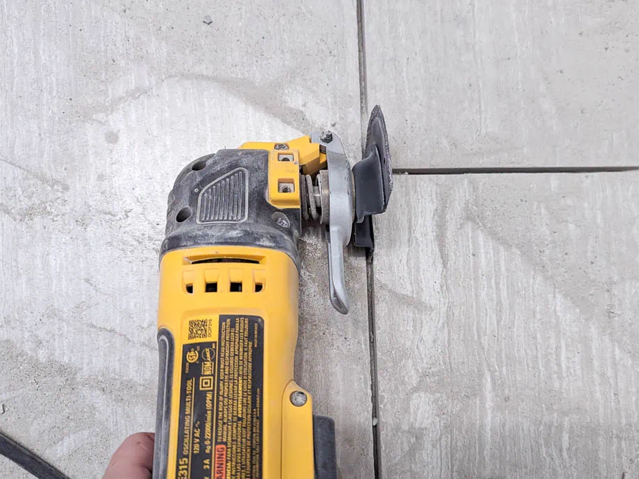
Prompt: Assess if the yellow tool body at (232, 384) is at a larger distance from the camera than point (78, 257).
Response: nope

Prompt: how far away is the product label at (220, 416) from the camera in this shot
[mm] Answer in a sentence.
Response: The product label at (220, 416) is at a depth of 333 mm.

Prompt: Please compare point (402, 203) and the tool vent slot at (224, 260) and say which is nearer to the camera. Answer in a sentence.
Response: Comparing point (402, 203) and the tool vent slot at (224, 260), the smaller distance from the camera belongs to the tool vent slot at (224, 260).

